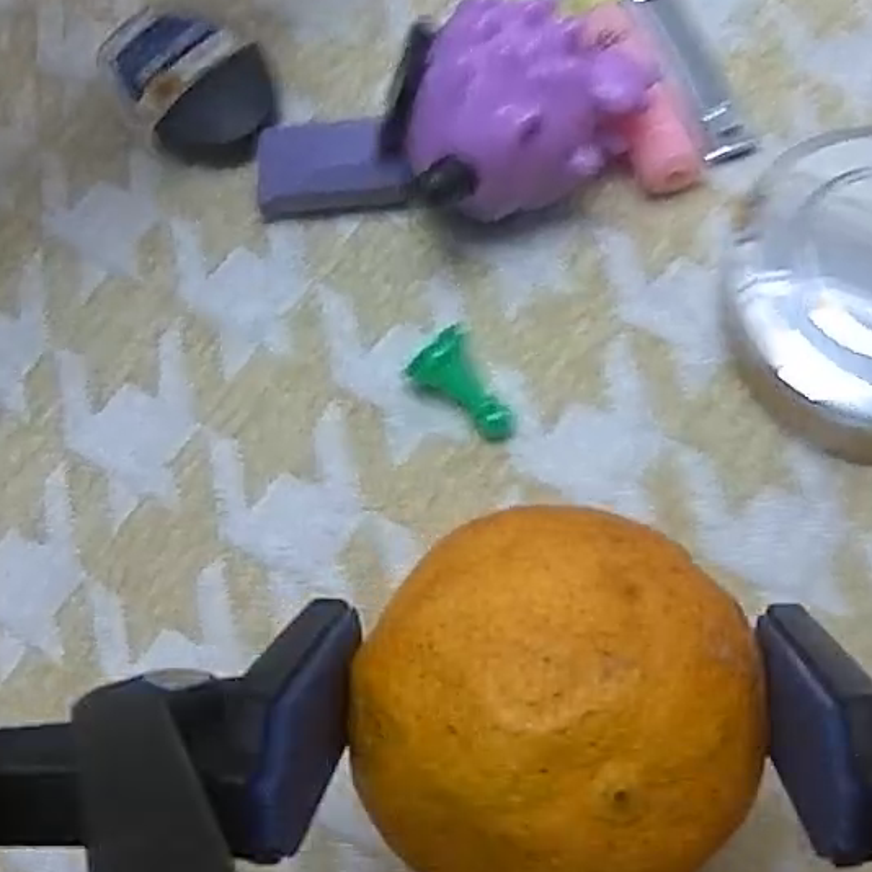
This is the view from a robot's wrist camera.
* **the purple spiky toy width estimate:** 4.5 centimetres.
